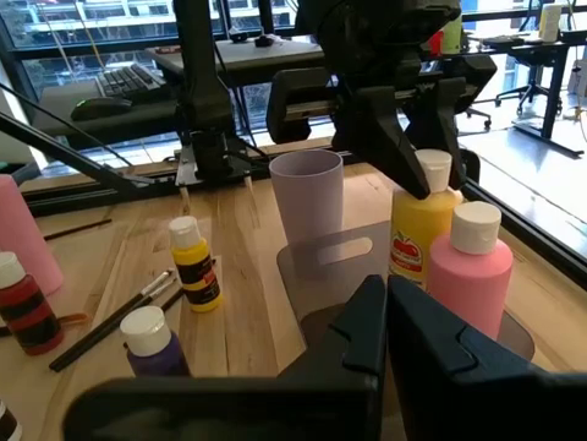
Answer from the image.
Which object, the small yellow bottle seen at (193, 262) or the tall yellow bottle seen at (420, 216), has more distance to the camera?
small yellow bottle
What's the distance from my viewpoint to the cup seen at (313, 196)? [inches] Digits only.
15.6
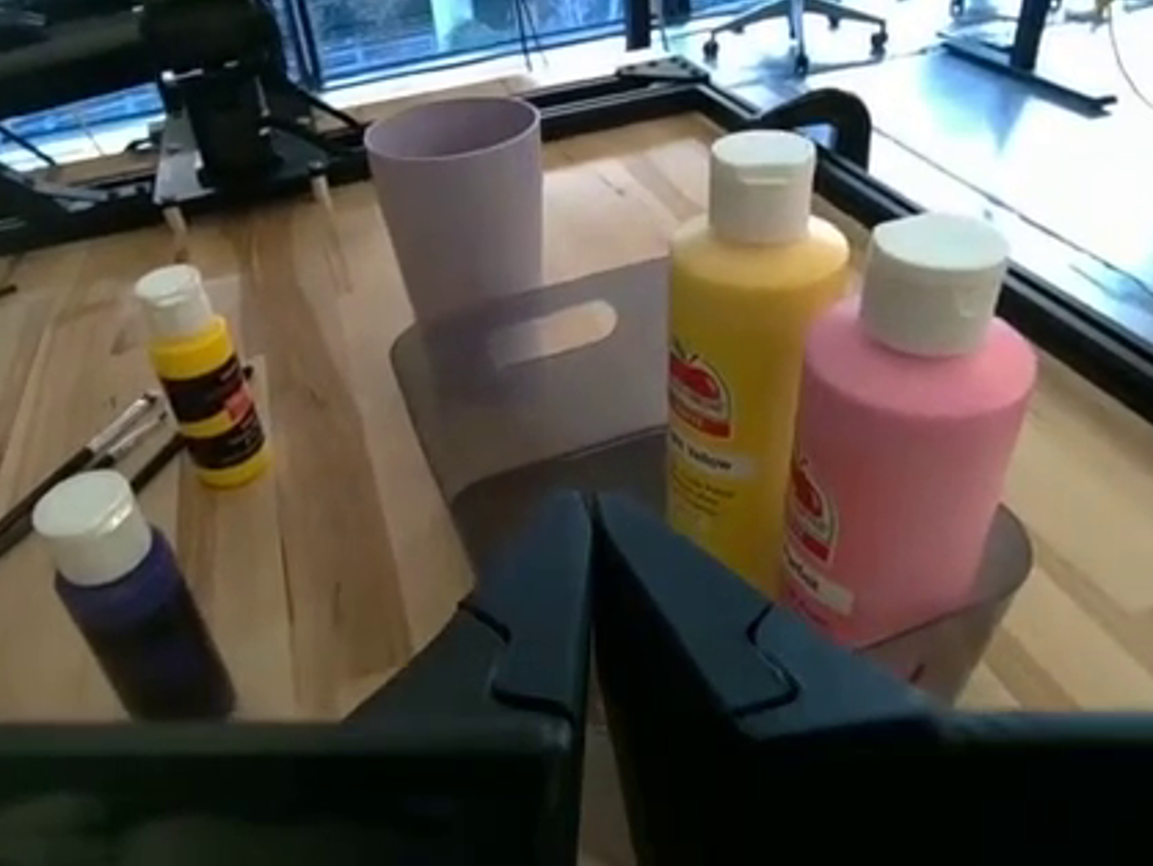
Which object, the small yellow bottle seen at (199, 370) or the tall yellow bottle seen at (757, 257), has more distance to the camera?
small yellow bottle
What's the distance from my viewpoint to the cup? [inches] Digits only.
14.1
